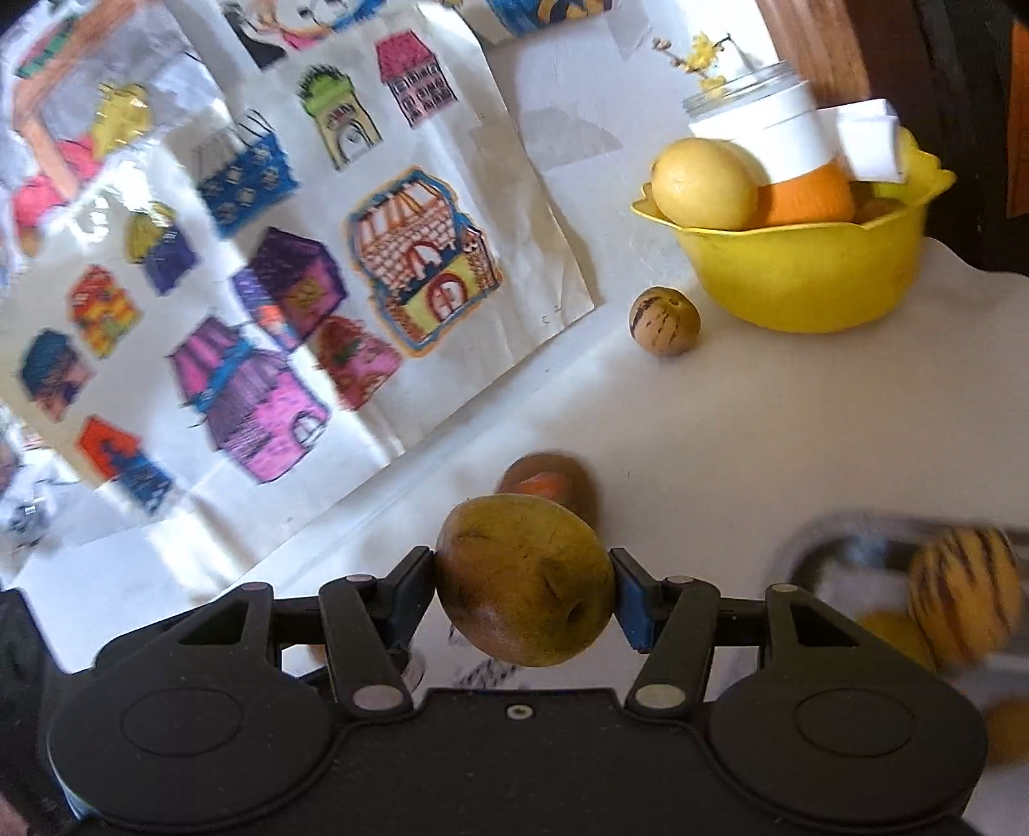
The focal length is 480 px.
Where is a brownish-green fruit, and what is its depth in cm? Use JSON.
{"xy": [523, 573], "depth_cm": 11.1}
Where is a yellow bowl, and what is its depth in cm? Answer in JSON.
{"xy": [805, 277], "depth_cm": 21.7}
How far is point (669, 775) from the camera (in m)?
0.043
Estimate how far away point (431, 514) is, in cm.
32.2
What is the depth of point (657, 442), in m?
0.276
